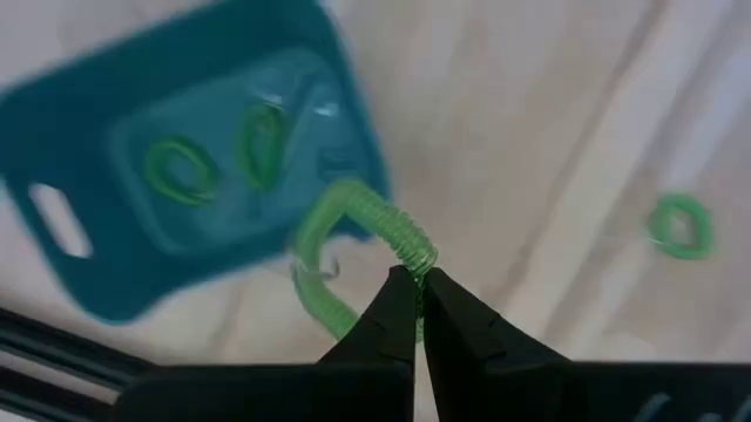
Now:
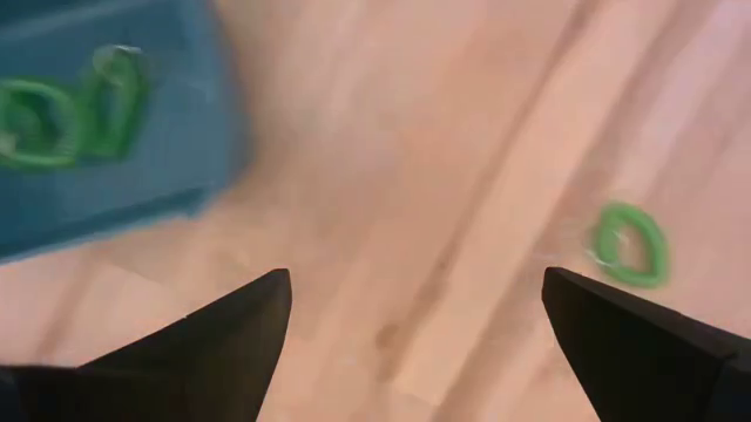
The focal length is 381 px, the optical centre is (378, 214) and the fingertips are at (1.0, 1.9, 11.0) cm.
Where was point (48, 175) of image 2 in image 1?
[212, 206]
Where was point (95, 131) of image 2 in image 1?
[250, 170]
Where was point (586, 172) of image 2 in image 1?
[640, 174]
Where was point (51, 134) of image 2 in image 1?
[214, 175]
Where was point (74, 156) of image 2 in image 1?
[237, 191]
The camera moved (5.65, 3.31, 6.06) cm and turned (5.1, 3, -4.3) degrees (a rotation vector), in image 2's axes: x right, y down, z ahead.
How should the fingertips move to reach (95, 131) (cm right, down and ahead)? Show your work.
Match in image 1: (250, 170)
Lens distortion: small
Corrected for the turn = (250, 170) rotated by (-5.1, -3, 4.3) degrees = (231, 193)
Shift in x = 231 − 95 = 136 px
Pixels from centre = 231 − 378 = -147 px
Depth = (focal length × move right − pixels from centre × move ahead) ÷ shift = (381 × 5.65 − (-147) × 6.06) ÷ 136 = (2152.65 − (-890.82)) ÷ 136 = 3043.47 ÷ 136 = 22.4 cm
Right of the camera ≈ -16.9 cm
Down from the camera ≈ -4.9 cm
Offset = (right, down, depth) − fingertips = (-16.9, -4.9, 22.4) − (1.0, 1.9, 11.0) = (-17.9, -6.8, 11.4) cm
Between the fingers? no
